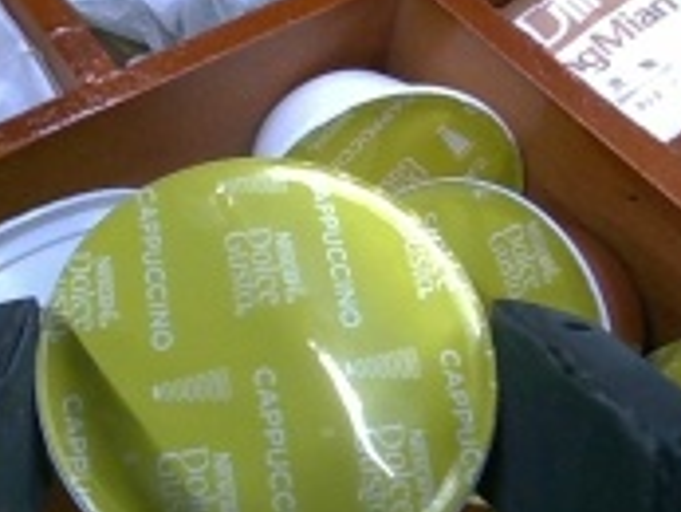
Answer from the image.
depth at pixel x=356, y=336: 8.7 centimetres
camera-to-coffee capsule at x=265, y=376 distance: 8.4 centimetres
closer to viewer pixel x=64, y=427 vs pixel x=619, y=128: pixel x=64, y=427
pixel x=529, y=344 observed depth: 8.9 centimetres
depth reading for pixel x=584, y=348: 8.7 centimetres
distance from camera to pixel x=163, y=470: 8.2 centimetres
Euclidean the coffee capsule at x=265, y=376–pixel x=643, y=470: 3.4 centimetres
